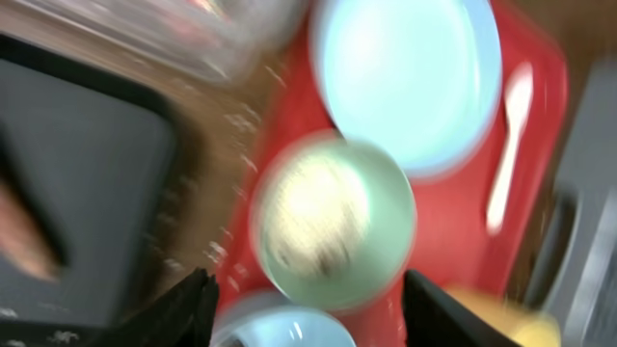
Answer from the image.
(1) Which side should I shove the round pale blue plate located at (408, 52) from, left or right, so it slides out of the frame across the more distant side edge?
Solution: right
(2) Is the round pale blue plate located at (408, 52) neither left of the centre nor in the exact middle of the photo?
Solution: yes
